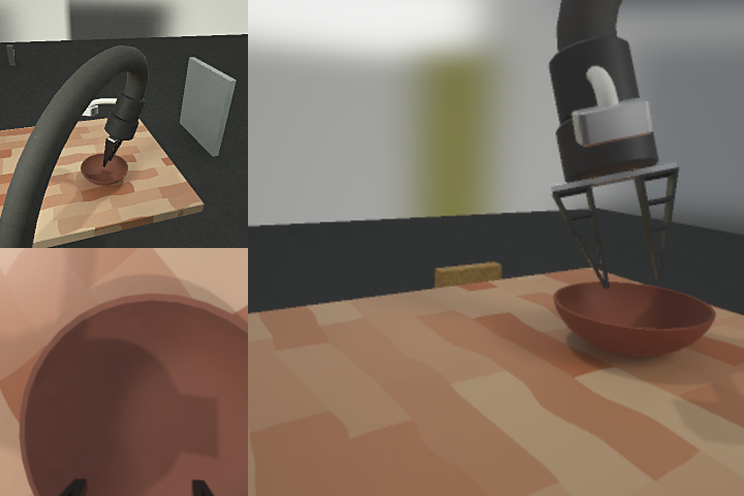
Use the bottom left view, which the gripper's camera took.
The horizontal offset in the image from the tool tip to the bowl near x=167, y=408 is 1.1cm right.
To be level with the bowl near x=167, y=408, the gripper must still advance 5.0cm.
